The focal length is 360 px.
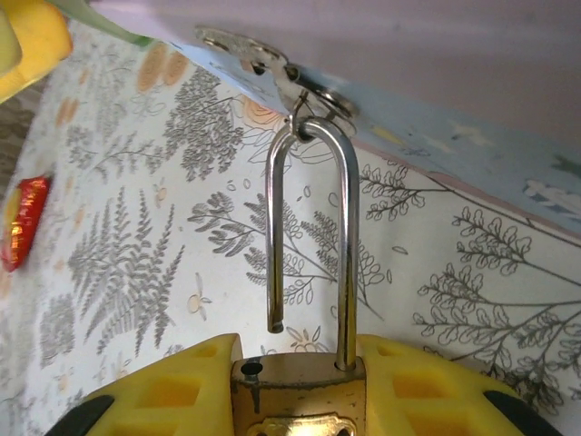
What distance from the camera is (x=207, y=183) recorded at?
0.17 metres

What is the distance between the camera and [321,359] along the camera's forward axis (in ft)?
0.28

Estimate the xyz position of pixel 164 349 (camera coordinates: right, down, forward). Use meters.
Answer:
(-0.060, 0.061, 0.164)

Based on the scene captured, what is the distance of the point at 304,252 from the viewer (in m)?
0.12

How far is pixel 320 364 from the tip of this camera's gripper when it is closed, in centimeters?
1.3

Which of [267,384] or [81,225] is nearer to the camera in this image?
[267,384]

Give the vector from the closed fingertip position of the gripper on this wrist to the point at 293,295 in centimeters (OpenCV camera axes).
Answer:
(-0.1, -0.9, 2.9)

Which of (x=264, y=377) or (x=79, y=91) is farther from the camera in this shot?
(x=79, y=91)

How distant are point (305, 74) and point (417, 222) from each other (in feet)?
0.18

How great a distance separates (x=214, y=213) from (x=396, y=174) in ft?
0.29

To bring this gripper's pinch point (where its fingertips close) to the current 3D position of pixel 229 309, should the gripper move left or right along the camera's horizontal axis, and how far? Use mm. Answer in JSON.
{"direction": "left", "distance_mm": 27}

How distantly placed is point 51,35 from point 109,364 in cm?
16.2

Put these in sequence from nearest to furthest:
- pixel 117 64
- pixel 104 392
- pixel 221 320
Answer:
1. pixel 104 392
2. pixel 221 320
3. pixel 117 64

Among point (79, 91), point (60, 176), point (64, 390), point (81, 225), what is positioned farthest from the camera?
point (79, 91)

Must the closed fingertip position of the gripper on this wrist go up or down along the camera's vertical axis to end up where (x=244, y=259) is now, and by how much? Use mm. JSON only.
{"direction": "up", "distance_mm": 19}

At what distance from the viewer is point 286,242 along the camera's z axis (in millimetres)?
130

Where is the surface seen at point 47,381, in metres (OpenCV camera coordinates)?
(-0.171, 0.114, 0.244)

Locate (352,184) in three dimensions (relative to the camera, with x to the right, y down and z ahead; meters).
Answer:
(0.012, -0.006, 0.070)

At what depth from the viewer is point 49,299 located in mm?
281

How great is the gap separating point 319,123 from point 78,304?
24.1 centimetres

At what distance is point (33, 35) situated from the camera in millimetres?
116

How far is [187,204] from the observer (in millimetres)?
180

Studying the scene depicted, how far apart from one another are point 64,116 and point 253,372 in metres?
0.43

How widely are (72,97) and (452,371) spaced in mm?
456

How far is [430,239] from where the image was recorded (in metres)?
0.10

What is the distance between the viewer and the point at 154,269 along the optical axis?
18.6 centimetres

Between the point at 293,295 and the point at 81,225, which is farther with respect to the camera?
the point at 81,225
